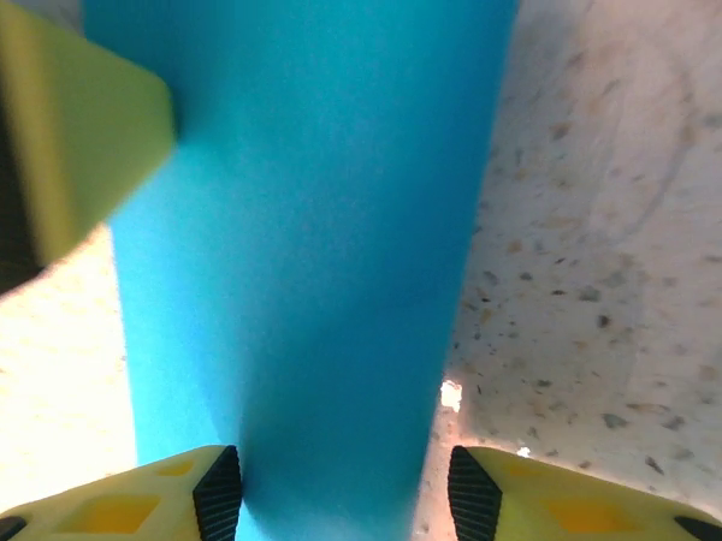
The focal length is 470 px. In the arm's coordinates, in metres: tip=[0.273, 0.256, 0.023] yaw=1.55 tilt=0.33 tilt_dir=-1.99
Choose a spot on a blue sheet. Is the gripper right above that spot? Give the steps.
Blue sheet: pixel (290, 255)
Going straight down, the gripper lands at: (362, 431)
Error right in the image: about -0.016 m
Error up in the image: about 0.039 m
Image right, in the arm's axes = (cos(yaw), sin(yaw)) = (cos(1.55), sin(1.55)) = (0.021, 1.000)
Image up, in the arm's axes = (-sin(yaw), cos(yaw)) = (-1.000, 0.021)
Move = error right * image right + error up * image up = -0.016 * (0.021, 1.000) + 0.039 * (-1.000, 0.021) = (-0.039, -0.015) m
Goal = tip + move = (0.273, 0.256) + (-0.039, -0.015) = (0.234, 0.241) m
Length of the move = sqrt((-0.039)^2 + (-0.015)^2) = 0.042 m
Lined up (within 0.02 m)? 0.042 >= 0.02, so no
